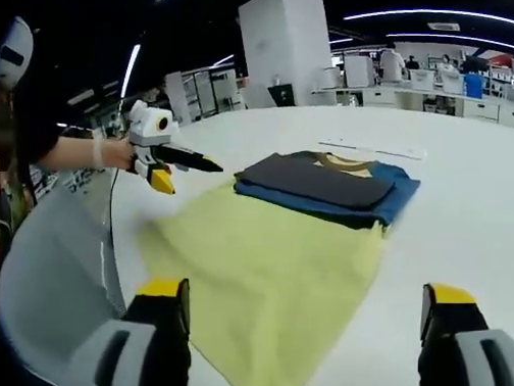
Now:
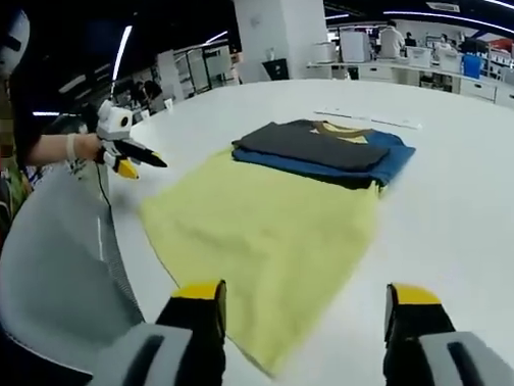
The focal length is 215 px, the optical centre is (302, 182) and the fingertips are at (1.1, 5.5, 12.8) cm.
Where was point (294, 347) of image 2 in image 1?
out of view
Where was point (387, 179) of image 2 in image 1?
[390, 217]
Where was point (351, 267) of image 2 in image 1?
[351, 311]
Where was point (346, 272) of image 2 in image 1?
[346, 317]
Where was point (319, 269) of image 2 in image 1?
[319, 313]
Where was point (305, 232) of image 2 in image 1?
[305, 274]
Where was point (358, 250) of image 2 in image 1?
[359, 293]
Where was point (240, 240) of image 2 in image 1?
[238, 280]
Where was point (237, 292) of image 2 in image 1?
[233, 334]
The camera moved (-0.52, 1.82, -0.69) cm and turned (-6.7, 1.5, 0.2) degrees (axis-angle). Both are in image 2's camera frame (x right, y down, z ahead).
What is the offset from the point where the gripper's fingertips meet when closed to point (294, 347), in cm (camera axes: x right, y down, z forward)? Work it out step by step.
Same point in image 1: out of view, so can't triangulate
Depth ~ 12.9 cm
Right of the camera ~ -0.6 cm
Down from the camera ~ 12.6 cm
Offset = (right, down, depth) - fingertips = (-0.6, 12.6, 12.9) - (1.1, 5.5, 12.8) = (-1.7, 7.1, 0.1) cm
Would the fingertips close on that exact spot? no
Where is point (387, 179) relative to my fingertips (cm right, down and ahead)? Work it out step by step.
Same point in image 1: (390, 217)
Lens distortion: too large to triangulate
Depth ~ 26.7 cm
Right of the camera ~ 11.1 cm
Down from the camera ~ -0.4 cm
Offset = (right, down, depth) - fingertips = (11.1, -0.4, 26.7) - (1.1, 5.5, 12.8) = (10.0, -5.9, 13.9) cm
Would the fingertips close on that exact spot? no
